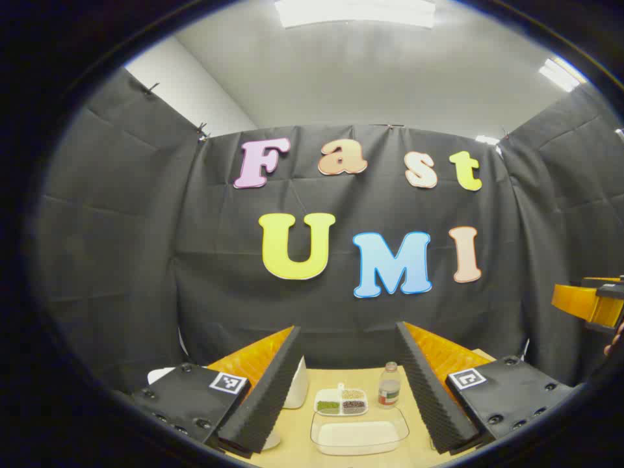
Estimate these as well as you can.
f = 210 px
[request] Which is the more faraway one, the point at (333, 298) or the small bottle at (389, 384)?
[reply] Probably the point at (333, 298).
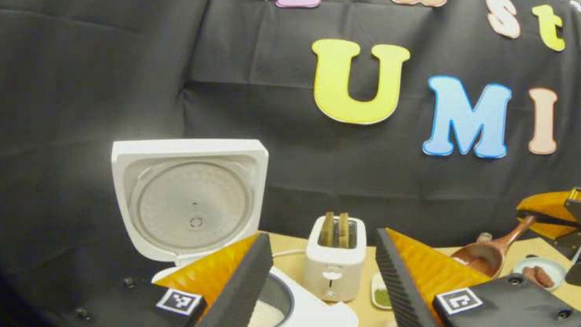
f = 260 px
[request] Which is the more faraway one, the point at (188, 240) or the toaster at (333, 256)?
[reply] Probably the toaster at (333, 256).
